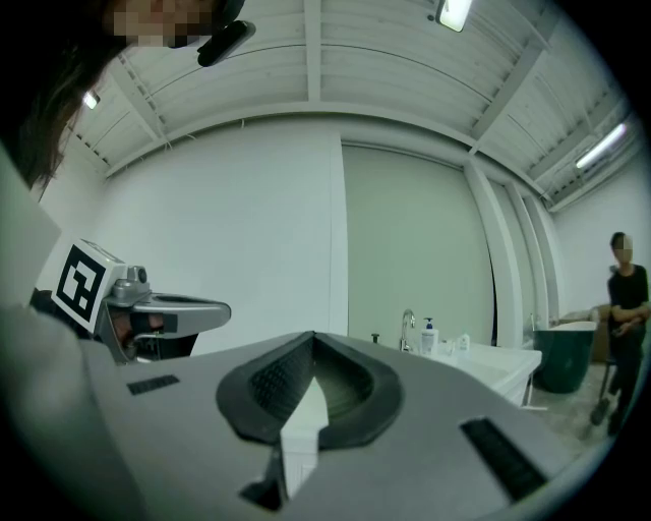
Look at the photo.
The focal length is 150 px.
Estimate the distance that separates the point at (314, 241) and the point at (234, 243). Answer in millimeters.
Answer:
475 mm
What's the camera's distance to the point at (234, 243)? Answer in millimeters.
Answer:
837 mm
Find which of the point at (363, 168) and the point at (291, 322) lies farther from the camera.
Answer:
The point at (363, 168)
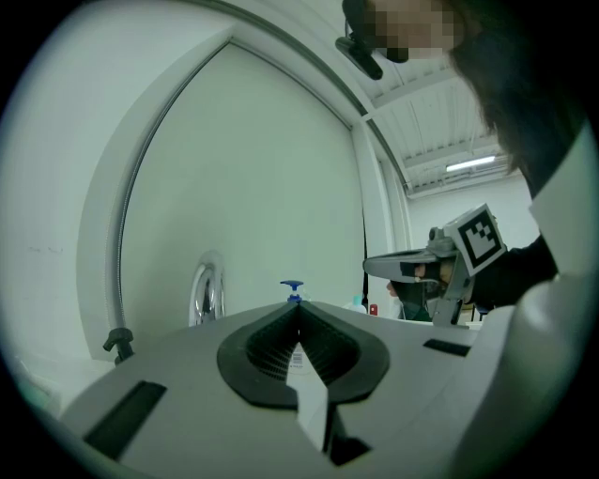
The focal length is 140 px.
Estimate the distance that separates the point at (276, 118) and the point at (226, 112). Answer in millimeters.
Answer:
298 mm
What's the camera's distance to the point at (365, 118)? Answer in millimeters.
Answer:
1334 mm
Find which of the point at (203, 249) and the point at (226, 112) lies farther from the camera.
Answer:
The point at (226, 112)
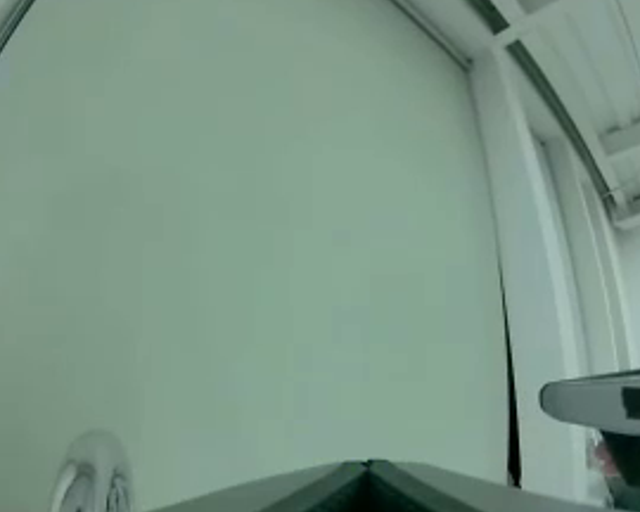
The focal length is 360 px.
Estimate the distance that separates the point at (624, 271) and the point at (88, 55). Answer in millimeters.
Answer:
4275 mm
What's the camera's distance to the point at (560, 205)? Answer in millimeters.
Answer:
2004 mm
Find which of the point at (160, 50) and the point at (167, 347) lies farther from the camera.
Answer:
The point at (160, 50)
